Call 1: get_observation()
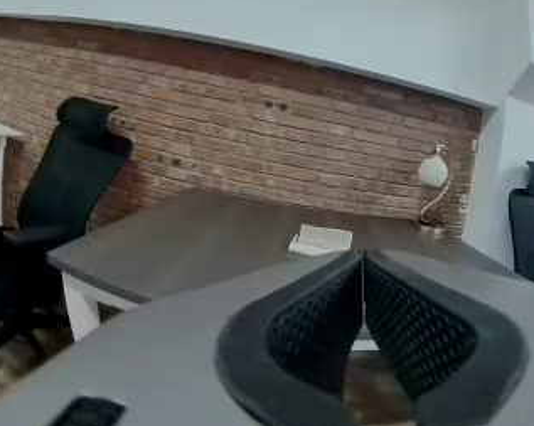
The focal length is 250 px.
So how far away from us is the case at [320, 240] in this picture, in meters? 0.788 meters.
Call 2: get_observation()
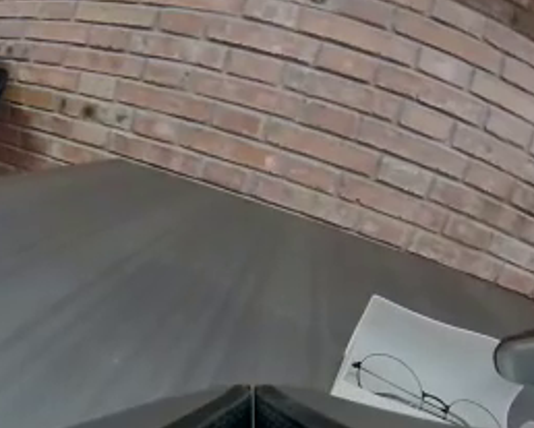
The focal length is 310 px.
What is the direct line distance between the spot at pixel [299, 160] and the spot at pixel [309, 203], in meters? 0.095 meters.
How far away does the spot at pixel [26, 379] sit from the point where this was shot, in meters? 0.134 meters.
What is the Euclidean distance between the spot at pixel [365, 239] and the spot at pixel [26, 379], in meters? 0.623 meters.
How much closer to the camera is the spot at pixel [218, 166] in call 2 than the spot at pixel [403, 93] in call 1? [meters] 0.340 meters.
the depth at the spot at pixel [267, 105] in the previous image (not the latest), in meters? 1.136 meters.
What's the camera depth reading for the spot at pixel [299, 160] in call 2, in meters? 0.647 meters.
